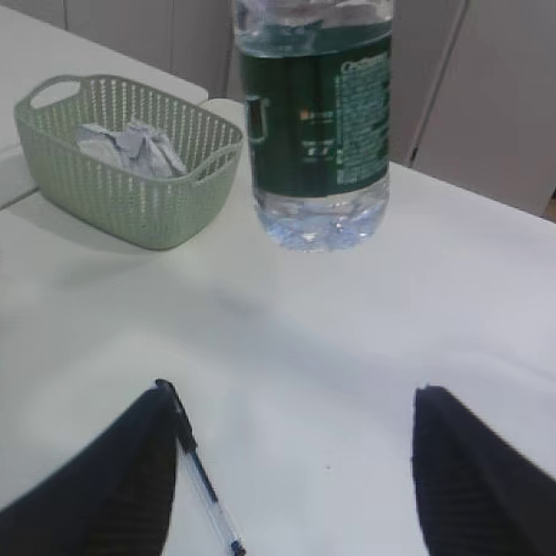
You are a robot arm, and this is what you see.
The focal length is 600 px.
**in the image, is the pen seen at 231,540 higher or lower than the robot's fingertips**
Lower.

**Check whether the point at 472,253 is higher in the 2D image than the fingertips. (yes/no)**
Yes.

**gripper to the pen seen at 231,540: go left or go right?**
Left.

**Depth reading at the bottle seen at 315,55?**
Roughly 244 mm.

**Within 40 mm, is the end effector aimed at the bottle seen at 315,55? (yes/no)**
No.

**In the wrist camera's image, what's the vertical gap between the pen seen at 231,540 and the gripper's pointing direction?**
Down by 230 mm.

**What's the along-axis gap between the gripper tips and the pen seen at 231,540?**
Roughly 200 mm.

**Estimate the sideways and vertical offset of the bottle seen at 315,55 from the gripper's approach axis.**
Right by 9 mm, then up by 67 mm.

